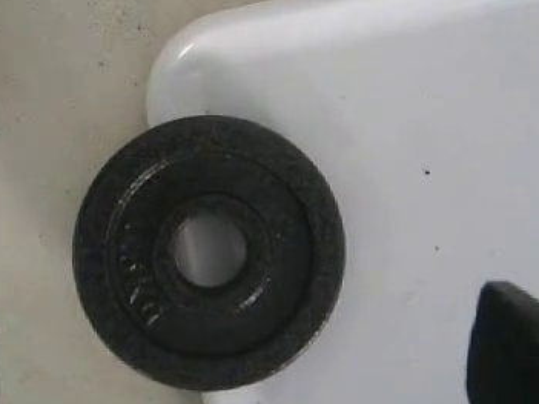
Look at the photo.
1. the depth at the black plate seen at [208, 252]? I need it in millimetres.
259 mm or so.
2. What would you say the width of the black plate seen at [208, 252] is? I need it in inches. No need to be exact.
Around 4 in across.
